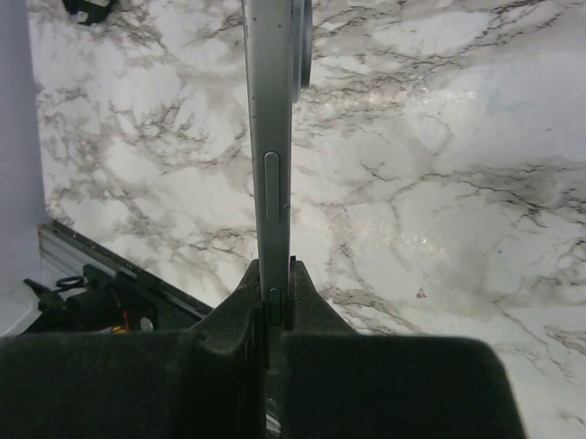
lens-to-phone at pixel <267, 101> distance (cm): 7.6
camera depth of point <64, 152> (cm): 58.3
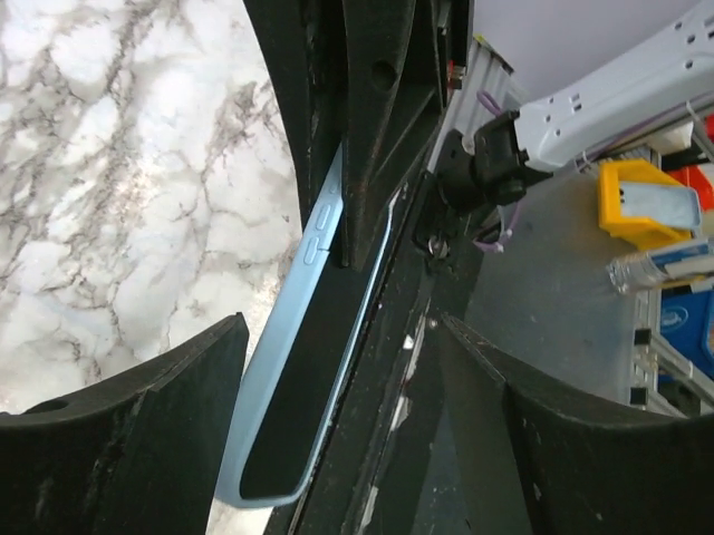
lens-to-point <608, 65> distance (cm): 39.1
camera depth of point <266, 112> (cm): 46.7
